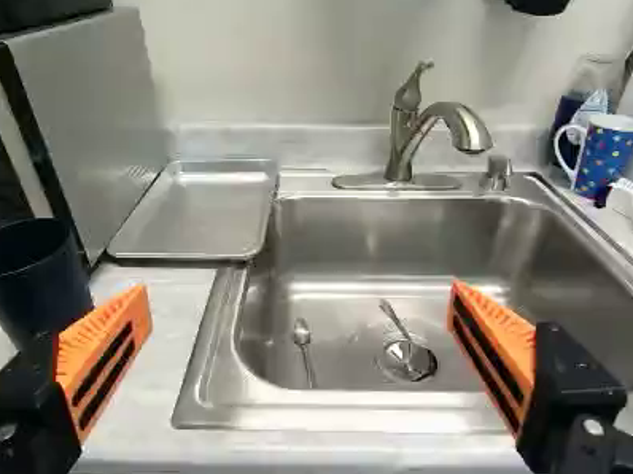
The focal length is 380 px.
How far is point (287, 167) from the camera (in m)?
0.842
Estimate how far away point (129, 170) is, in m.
0.637
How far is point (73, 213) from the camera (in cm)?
47.9
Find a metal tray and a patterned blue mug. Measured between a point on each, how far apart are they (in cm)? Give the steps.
Metal tray: at (205, 210), depth ~ 70.1 cm
Patterned blue mug: at (611, 135), depth ~ 65.3 cm
Gap across the image ~ 72.6 cm
Depth gap = 70.1 - 65.3 = 4.8 cm
Straight-line distance = sqrt(gap across the image**2 + depth gap**2) = sqrt(72.6**2 + 4.8**2) = 72.8 cm
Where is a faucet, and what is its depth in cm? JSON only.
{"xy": [411, 126], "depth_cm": 66.9}
